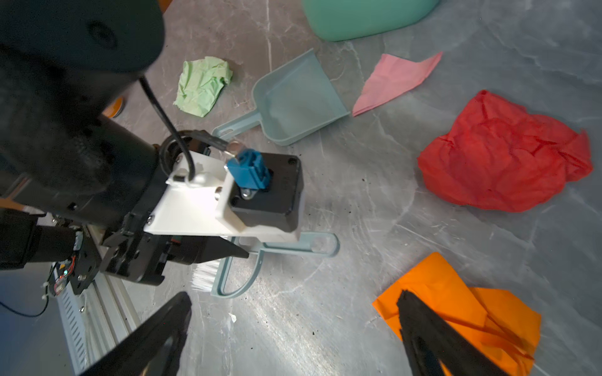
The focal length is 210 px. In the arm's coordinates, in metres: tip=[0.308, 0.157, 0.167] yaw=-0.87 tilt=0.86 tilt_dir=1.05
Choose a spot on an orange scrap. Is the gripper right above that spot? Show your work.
Orange scrap: at (440, 279)
Going straight down, the gripper lands at: (344, 276)
Offset right in the picture ~ 0.087 m
Offset up in the picture ~ 0.000 m
Picture right, in the arm's axes = (cos(yaw), sin(yaw)) = (cos(-0.87), sin(-0.87)) = (0.645, -0.764)
Picture up, in the arm's axes = (-sin(yaw), cos(yaw)) = (0.764, 0.645)
Move = offset right * picture right + offset up * picture up = 0.087 * (0.645, -0.764) + 0.000 * (0.764, 0.645) = (0.056, -0.066) m
Target = tip + move = (0.308, 0.157) + (0.056, -0.066) = (0.364, 0.091) m
Length of the move = sqrt(0.056**2 + (-0.066)**2) = 0.087 m
Lined up (within 0.02 m)? 0.087 >= 0.02, so no
